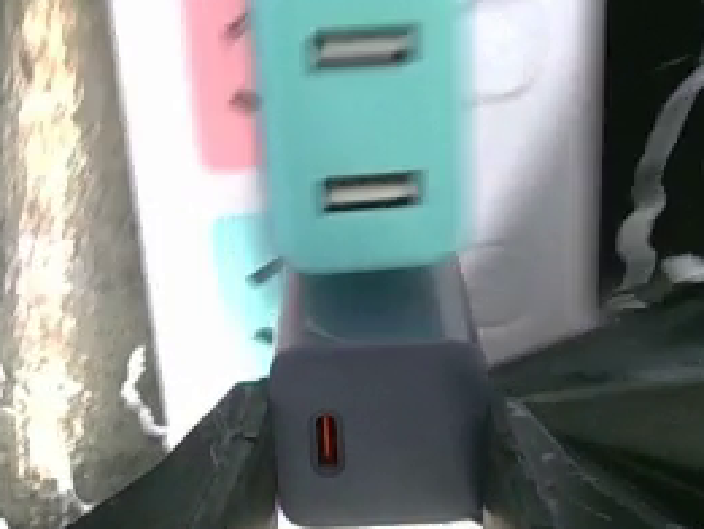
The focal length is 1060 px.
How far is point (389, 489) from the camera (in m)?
0.14
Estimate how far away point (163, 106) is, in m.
0.17
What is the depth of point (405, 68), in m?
0.12
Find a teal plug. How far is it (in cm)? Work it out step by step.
Position in the image: (357, 9)
Opposite edges: (261, 105), (466, 96)
Size in the image = sqrt((466 - 261)^2 + (105 - 96)^2) = 205 px
True size ≈ 2.5 cm
Depth = focal length * true size / size in the image = 1060 * 2.5 / 205 = 12.9 cm
